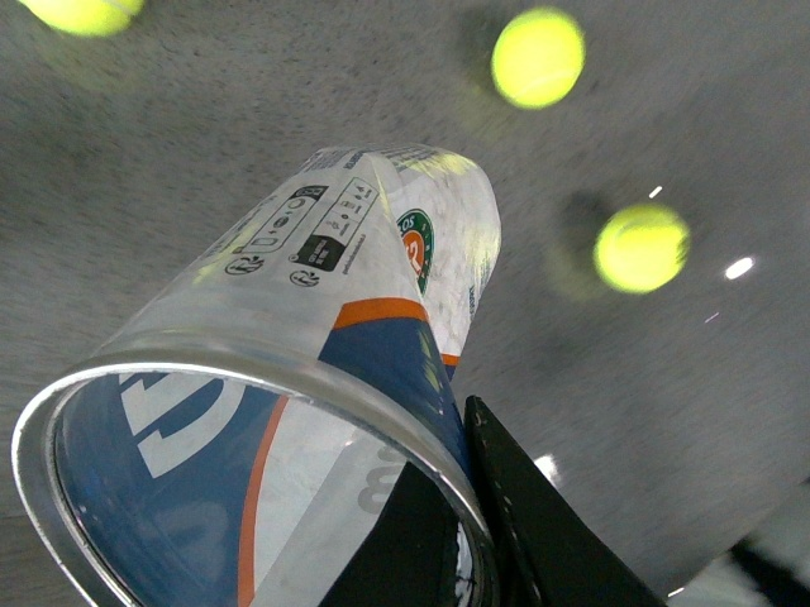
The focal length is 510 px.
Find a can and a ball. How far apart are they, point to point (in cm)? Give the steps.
Can: pixel (308, 340), depth: about 6.9 cm
Ball: pixel (538, 56), depth: about 35.0 cm
Gap across the image: about 21.1 cm
Depth gap = 35.0 - 6.9 = 28.1 cm
Distance = sqrt(gap across the image^2 + depth gap^2) = sqrt(21.1^2 + 28.1^2) = 35.1 cm
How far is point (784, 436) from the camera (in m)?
0.505
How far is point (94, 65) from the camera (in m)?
0.298
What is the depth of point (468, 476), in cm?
7.9
